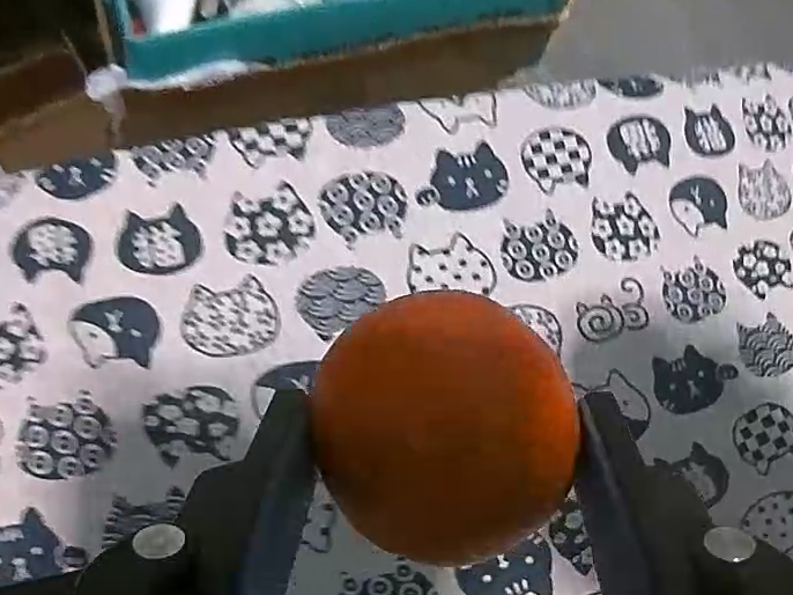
Q: For a two-finger grasp, how wide is the orange at [441, 405] (inches)?
A: about 1.6 in
Q: Depth reading at the orange at [441, 405] (inches)?
A: about 4.0 in
